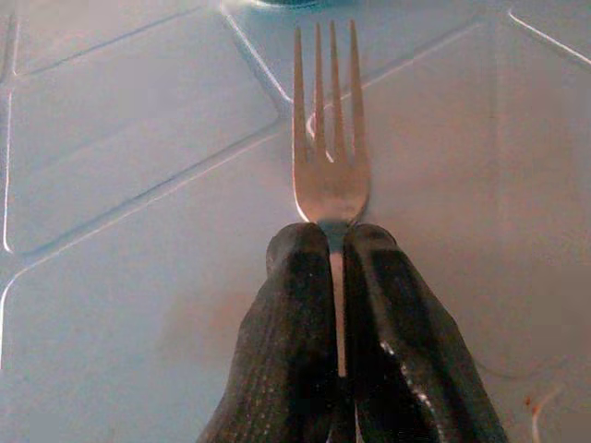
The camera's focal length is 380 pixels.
- Camera distance of the spot at <242, 134>? Answer in m. Answer in a sentence.
- The z-distance from the camera to the spot at <242, 134> is 0.138 metres.
- Camera distance of the metal fork seen at <329, 157>? Answer in m. Answer in a sentence.
- The z-distance from the camera to the metal fork seen at <329, 157> is 0.124 metres.
- Camera distance of the spot at <171, 417>? Answer in m. Answer in a sentence.
- The z-distance from the camera to the spot at <171, 417> is 0.092 metres.
- Camera distance of the spot at <94, 285>? Answer in m. Answer in a sentence.
- The z-distance from the camera to the spot at <94, 285> is 0.113 metres.
- Camera distance of the spot at <526, 412>? Answer in m. Answer in a sentence.
- The z-distance from the camera to the spot at <526, 412> is 0.086 metres.
- Camera distance of the spot at <310, 263>? Answer in m. Answer in a sentence.
- The z-distance from the camera to the spot at <310, 263> is 0.073 metres.
